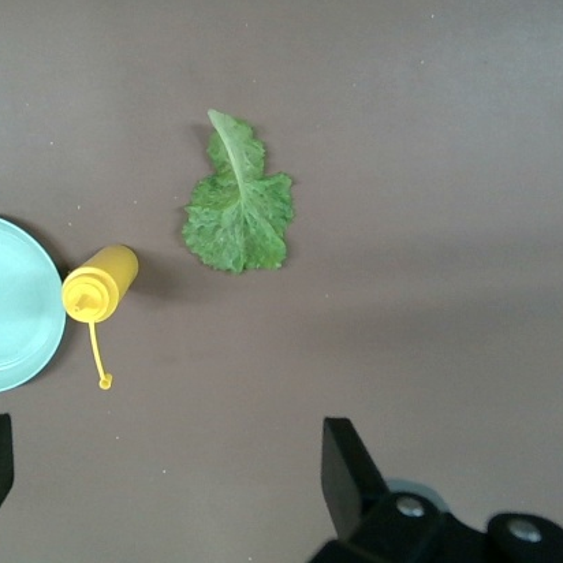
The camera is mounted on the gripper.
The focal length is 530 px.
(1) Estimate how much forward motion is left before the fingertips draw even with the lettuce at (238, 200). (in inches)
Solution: 15.3 in
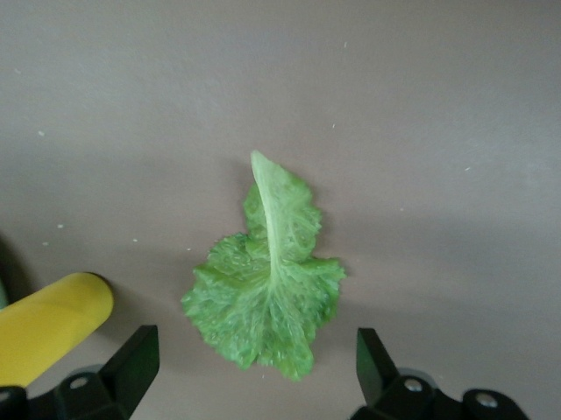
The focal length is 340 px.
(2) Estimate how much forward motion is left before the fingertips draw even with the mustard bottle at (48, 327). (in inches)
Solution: 1.8 in
